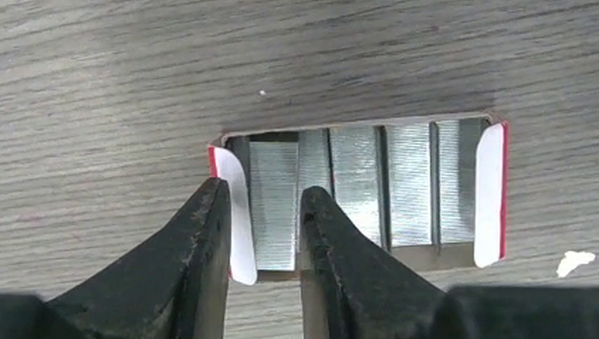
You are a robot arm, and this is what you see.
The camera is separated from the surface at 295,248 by 17 cm.
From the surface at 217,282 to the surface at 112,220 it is 7 cm.
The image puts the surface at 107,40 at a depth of 15 cm.
